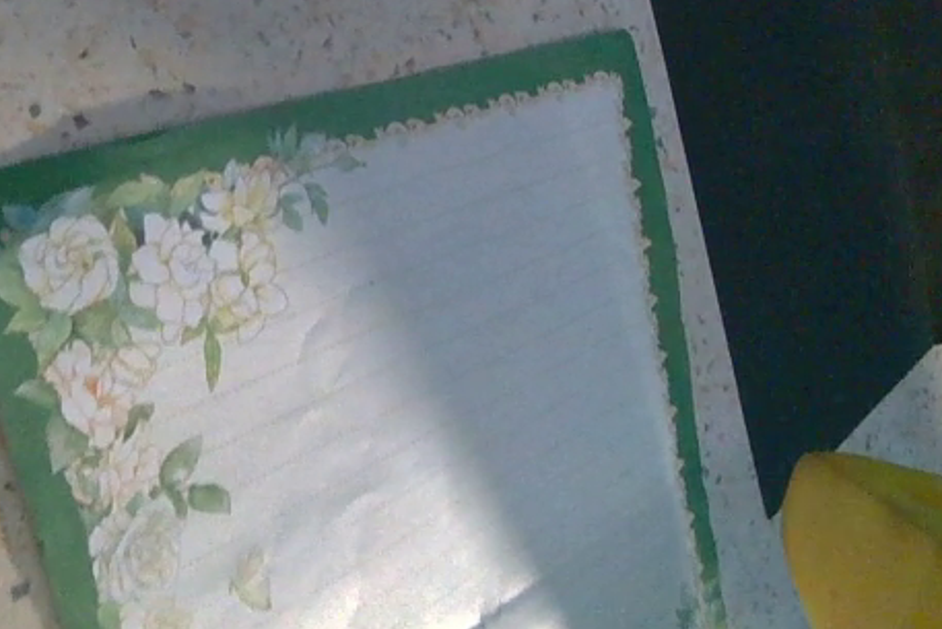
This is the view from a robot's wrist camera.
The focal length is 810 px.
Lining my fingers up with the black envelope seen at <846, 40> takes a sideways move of sixteen centimetres right.
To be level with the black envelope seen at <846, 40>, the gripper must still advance twenty-one centimetres.
